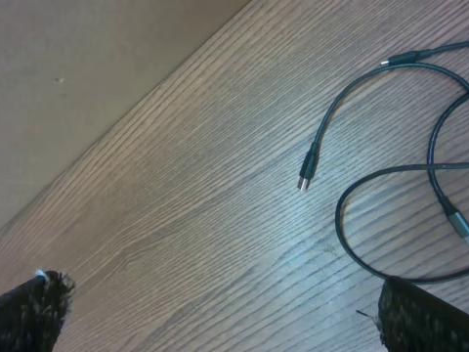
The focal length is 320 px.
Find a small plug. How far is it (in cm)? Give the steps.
Pixel: (307, 170)
Endpoints: (301, 190), (316, 144)
Size in pixels = √((316 - 301)² + (190 - 144)²) = 48 px
Physical size ≈ 5.0 cm
Depth = focal length × physical size / size in pixels = 320 × 5.0 / 48 = 33.3 cm
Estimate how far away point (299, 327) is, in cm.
32.6
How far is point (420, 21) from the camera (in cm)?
29.4
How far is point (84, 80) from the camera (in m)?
0.350
